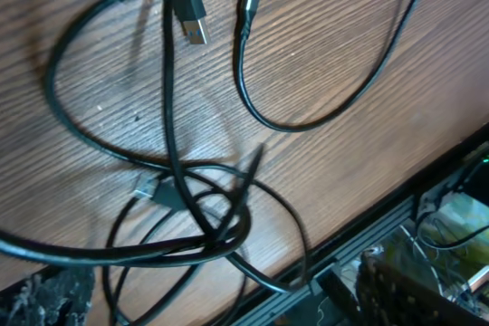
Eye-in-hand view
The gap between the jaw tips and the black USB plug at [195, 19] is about 4.8 in.
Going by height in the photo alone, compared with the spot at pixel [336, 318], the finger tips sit higher.
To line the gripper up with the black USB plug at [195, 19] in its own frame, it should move 0.7 in to the left and 2.9 in up.
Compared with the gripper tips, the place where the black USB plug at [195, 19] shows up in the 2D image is higher.
